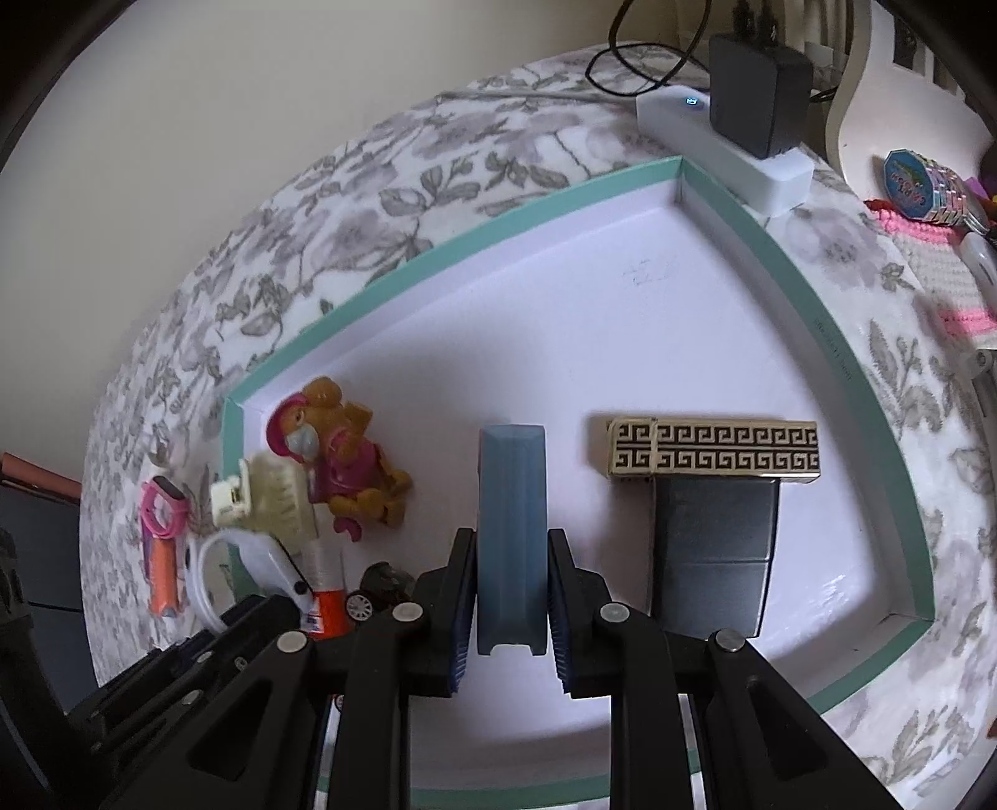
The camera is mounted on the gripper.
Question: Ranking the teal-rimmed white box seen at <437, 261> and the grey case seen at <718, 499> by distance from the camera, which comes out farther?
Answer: I'd go with the teal-rimmed white box.

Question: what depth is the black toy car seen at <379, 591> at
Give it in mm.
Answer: Maybe 124 millimeters.

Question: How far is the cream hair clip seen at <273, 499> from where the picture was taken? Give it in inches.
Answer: It's about 6.0 inches away.

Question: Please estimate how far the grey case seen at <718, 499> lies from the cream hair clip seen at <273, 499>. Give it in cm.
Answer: ~17.8 centimeters

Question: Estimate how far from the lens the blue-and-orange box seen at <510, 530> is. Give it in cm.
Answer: I'd estimate 10.0 centimeters.

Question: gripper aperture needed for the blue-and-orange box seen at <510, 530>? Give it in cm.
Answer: The blue-and-orange box seen at <510, 530>: about 1.9 centimeters.

